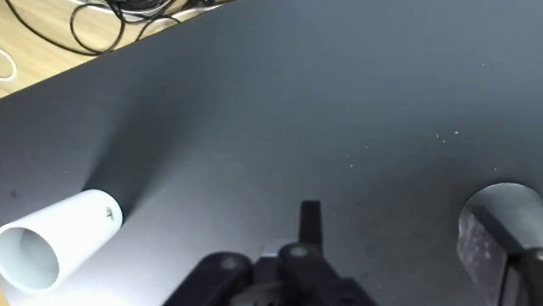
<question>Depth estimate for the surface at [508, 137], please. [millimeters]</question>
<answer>Approximately 456 mm</answer>
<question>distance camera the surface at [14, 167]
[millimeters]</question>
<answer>Approximately 635 mm</answer>
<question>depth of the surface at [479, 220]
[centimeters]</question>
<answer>Approximately 14.4 cm</answer>
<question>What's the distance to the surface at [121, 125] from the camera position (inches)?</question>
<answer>Approximately 22.7 in</answer>
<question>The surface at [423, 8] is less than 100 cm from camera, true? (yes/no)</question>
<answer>Yes</answer>
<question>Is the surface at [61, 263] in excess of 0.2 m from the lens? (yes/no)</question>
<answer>Yes</answer>
